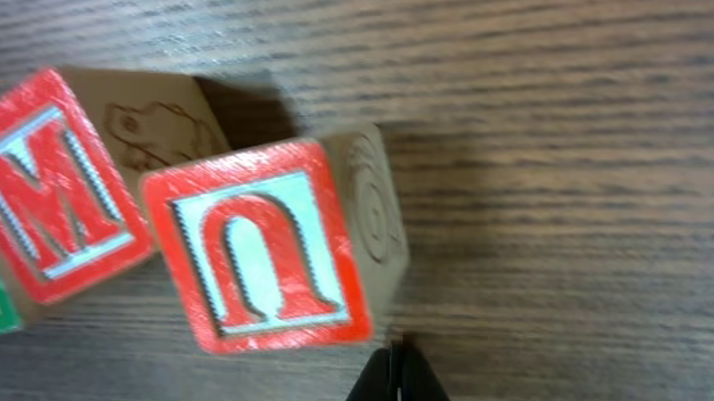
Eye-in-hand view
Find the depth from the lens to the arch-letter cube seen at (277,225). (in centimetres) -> 6.1 cm.
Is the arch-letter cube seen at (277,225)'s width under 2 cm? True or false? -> False.
